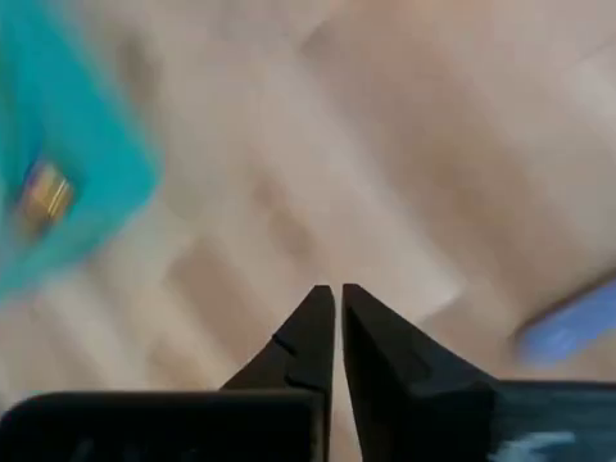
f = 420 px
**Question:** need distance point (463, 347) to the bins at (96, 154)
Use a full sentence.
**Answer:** Going straight from point (463, 347) to the bins at (96, 154) covers 22.7 cm.

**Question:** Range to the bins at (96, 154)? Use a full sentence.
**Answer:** From the viewpoint of this photo, the bins at (96, 154) are 24.2 cm away.

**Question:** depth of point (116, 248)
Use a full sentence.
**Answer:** The camera's distance to point (116, 248) comes out to 24.9 cm.

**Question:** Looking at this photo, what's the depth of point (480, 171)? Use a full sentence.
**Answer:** From the look of it, point (480, 171) is 18.9 cm from the camera.

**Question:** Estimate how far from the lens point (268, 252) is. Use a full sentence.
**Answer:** Measured from the camera, point (268, 252) is 22.2 cm away.

